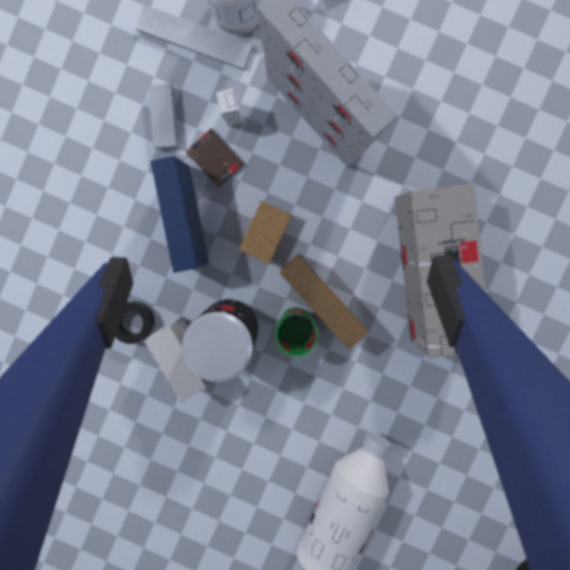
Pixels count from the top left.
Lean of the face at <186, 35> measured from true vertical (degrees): 90 deg
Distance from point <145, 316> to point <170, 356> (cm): 7 centimeters
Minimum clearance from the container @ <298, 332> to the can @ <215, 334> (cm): 2 centimeters
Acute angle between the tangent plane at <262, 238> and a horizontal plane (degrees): 0 deg
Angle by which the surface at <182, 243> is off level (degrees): 0 deg
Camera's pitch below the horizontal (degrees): 84 deg
